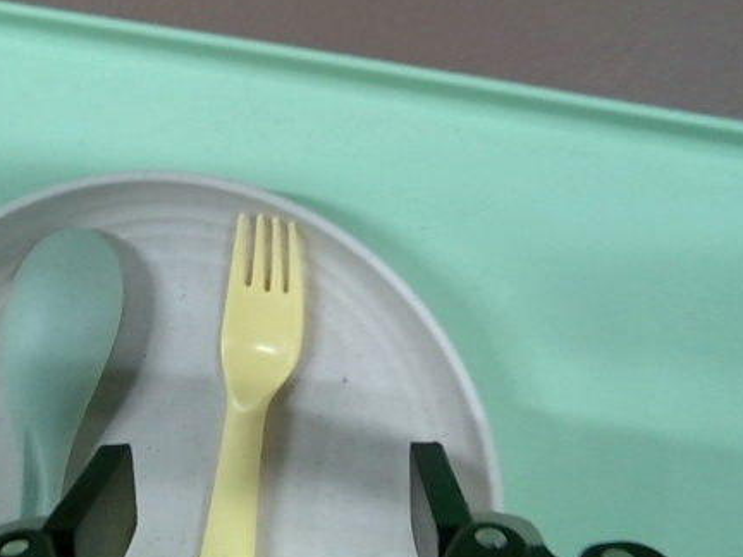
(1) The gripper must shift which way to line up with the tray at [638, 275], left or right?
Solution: right
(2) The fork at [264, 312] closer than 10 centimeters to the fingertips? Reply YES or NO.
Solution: YES
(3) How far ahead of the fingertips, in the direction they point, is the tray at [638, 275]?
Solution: 4.4 centimeters
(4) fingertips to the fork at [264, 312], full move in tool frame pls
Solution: left by 0.4 centimeters / up by 3.1 centimeters / forward by 3.8 centimeters
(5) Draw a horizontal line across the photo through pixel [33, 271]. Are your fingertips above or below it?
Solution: below
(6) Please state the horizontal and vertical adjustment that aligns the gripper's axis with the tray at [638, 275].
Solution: right by 11.1 centimeters / up by 4.0 centimeters
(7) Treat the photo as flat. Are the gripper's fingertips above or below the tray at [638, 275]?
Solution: below
